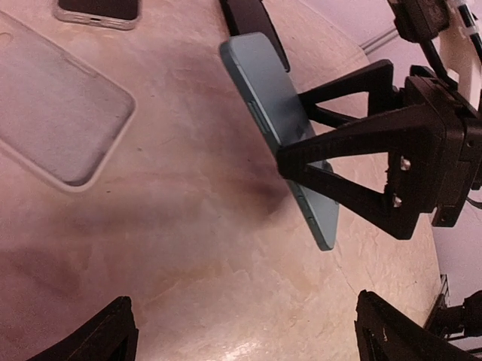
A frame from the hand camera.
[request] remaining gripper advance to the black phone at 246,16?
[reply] I'd say 272 mm.
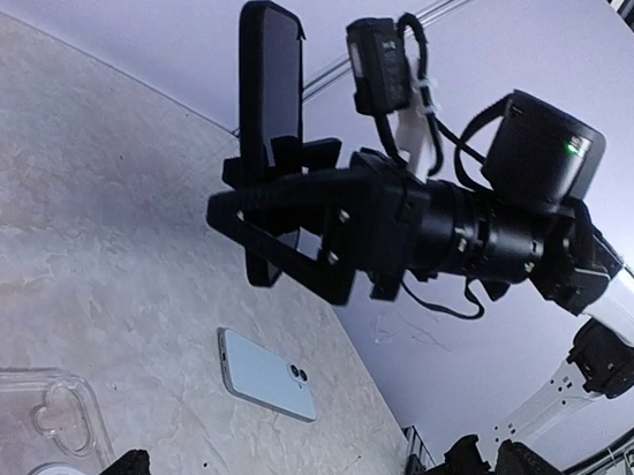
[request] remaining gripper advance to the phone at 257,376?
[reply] I'd say 243 mm.
